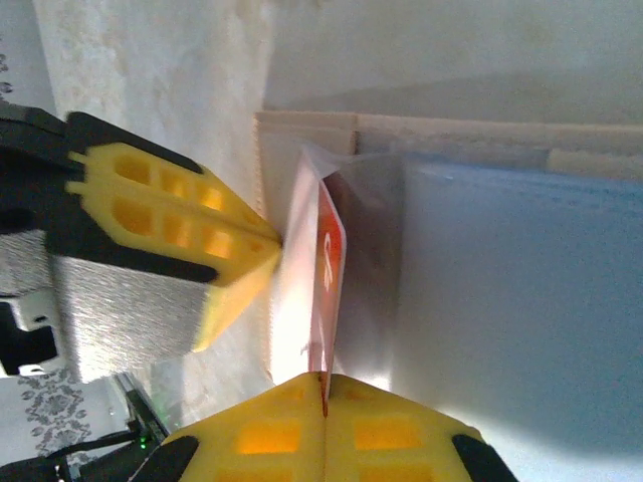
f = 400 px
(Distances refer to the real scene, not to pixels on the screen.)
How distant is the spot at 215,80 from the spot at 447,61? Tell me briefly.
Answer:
Estimated: 10.5 centimetres.
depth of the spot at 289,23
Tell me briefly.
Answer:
That's 11.4 centimetres.
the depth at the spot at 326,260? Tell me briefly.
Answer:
Looks like 10.4 centimetres.
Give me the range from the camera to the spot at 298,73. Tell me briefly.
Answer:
That's 11.5 centimetres.
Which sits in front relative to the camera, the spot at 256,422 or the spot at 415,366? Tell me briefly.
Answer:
The spot at 256,422, it seems.
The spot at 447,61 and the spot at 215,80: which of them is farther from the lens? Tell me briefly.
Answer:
The spot at 215,80 is the more distant one.
